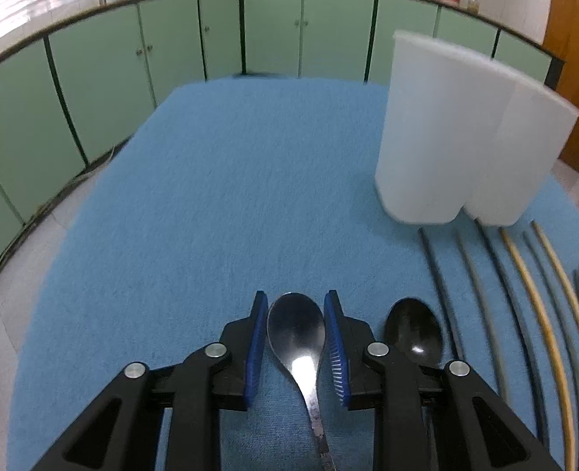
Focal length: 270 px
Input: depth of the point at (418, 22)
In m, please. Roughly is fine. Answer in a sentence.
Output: From the lens, the point at (418, 22) is about 1.04 metres away.
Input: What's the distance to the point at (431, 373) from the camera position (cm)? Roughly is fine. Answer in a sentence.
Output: The point at (431, 373) sits 7 centimetres from the camera.
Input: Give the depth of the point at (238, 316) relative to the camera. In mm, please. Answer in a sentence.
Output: The point at (238, 316) lies at roughly 137 millimetres from the camera.
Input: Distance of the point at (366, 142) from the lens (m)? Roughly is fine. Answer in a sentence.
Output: The distance from the camera to the point at (366, 142) is 0.25 metres.
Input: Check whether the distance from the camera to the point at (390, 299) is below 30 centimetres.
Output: Yes
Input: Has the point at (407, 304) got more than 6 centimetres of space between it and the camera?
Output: Yes
